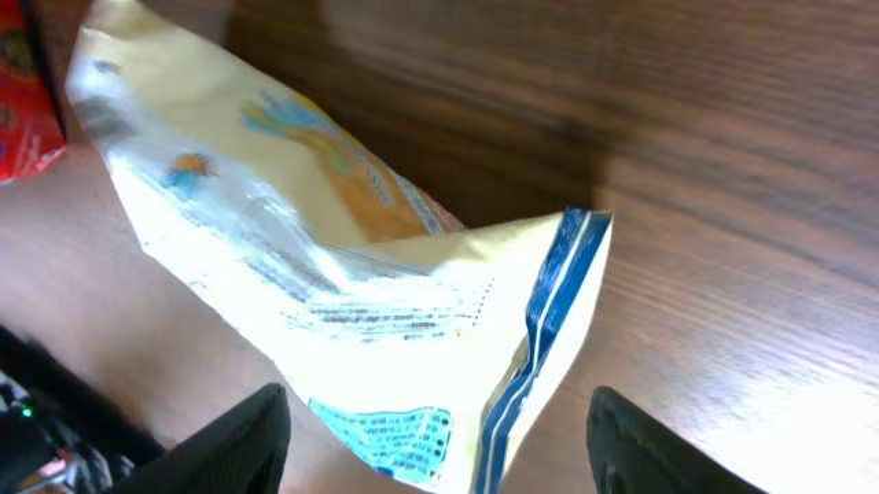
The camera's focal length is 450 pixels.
Input: Right or left: which way to slide the gripper toward the barcode at (114, 129)?
Output: left
Input: Distance of the snack bag at (404, 290) from the lens, in centimetres? Leave out the unit.
Output: 12.0
Input: How should I move — left/right, up/down — so the gripper aims at the snack bag at (404, 290), in centimetres? Leave out the unit. Positive means right and down.
Output: [-0.8, -1.0]
Input: How far is the barcode at (114, 129) in front of your fingers, counting only the gripper's forward direction, in centimetres? Leave out the unit.
Output: 7.2
